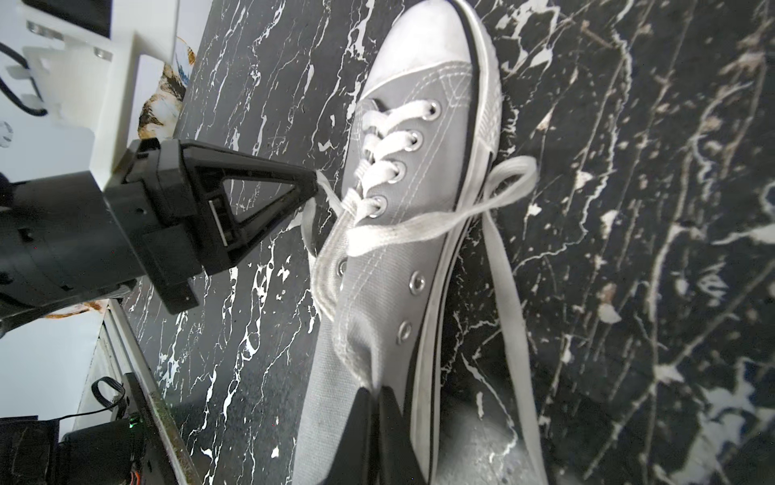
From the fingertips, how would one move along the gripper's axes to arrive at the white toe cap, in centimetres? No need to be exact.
Right 2 centimetres, up 11 centimetres, forward 10 centimetres
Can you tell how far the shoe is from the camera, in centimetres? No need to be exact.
12 centimetres
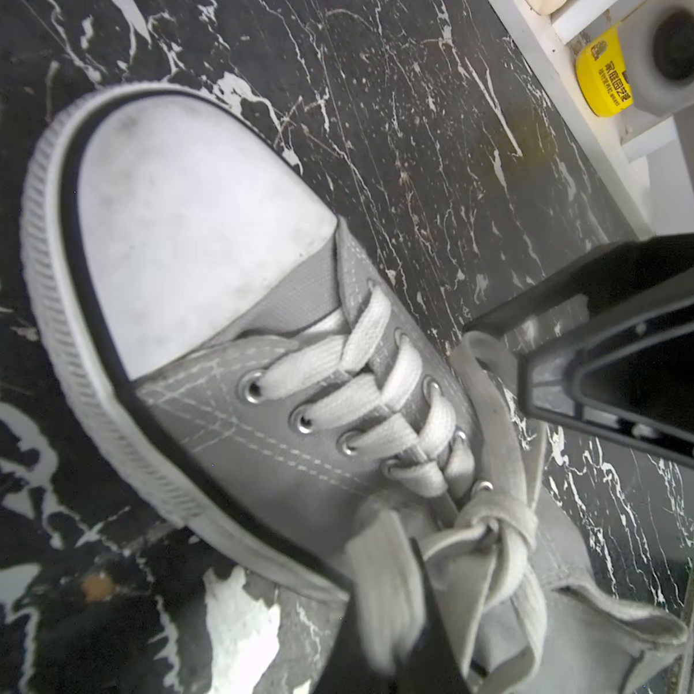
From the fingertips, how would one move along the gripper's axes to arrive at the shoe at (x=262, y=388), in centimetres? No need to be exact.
Left 3 centimetres, up 4 centimetres, forward 2 centimetres
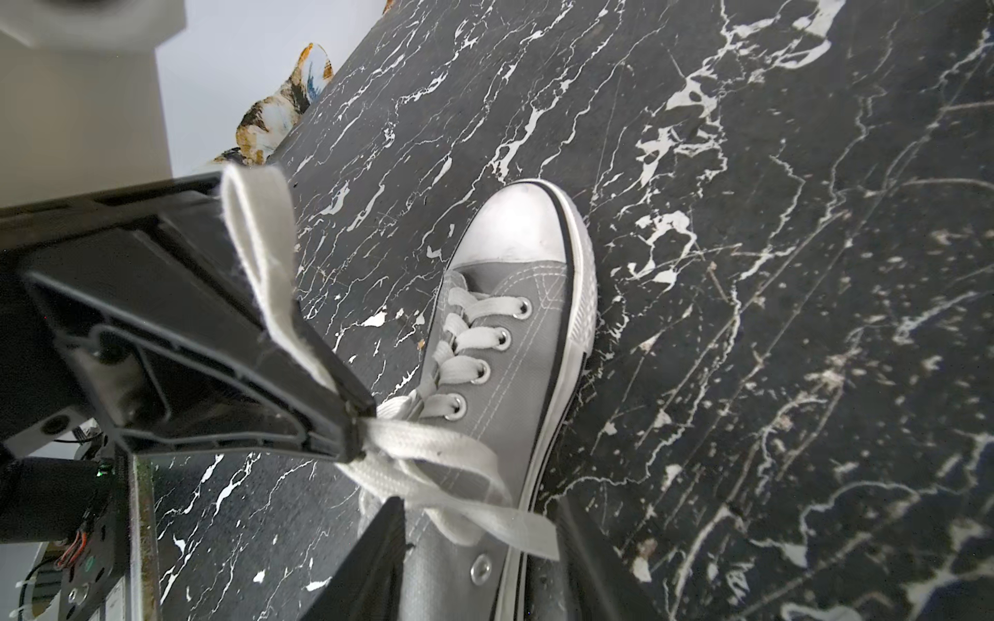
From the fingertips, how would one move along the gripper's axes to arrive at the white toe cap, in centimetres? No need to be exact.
Right 1 centimetre, up 4 centimetres, forward 13 centimetres
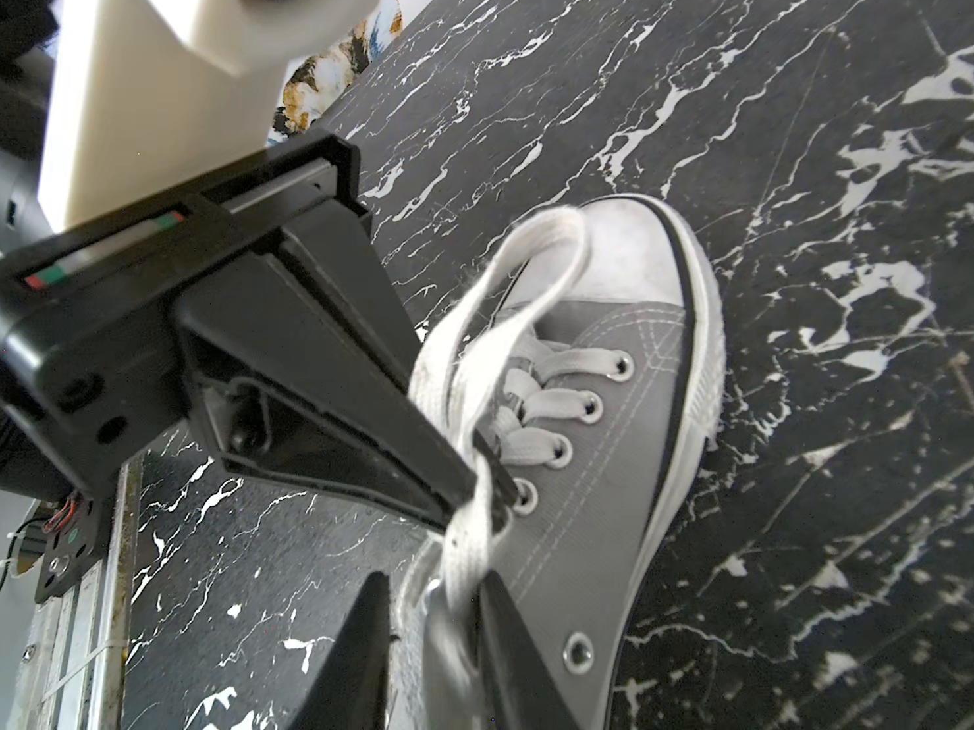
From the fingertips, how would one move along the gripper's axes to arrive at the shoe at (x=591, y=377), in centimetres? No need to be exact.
Right 4 centimetres, up 2 centimetres, forward 5 centimetres
